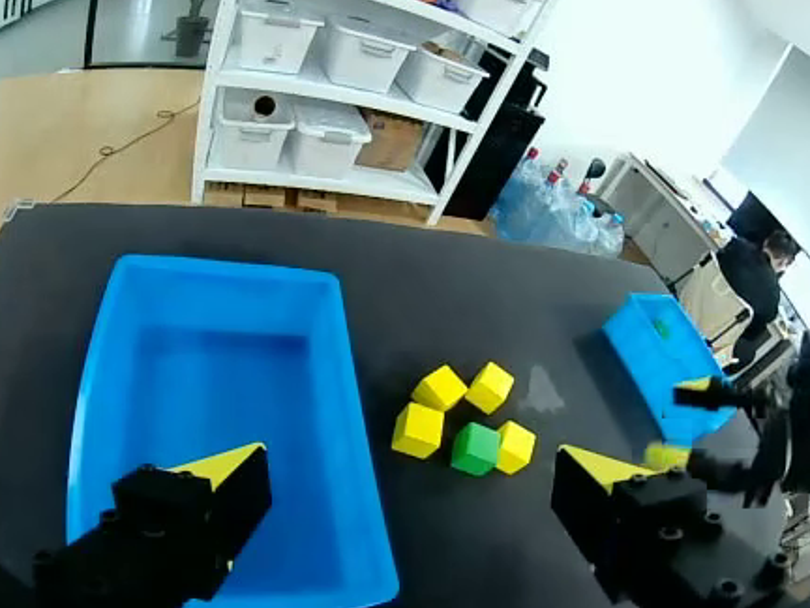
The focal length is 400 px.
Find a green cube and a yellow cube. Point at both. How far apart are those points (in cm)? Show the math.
Green cube: at (477, 443), depth ≈ 29.7 cm
Yellow cube: at (419, 425), depth ≈ 29.0 cm
Difference in the image plane ≈ 5.0 cm
Depth difference = 29.7 - 29.0 = 0.7 cm
Straight-line distance = √(difference in the image plane² + depth difference²) = √(5.0² + 0.7²) = 5.0 cm
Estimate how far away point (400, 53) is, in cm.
122.4
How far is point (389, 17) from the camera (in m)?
1.461
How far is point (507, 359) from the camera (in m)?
0.420
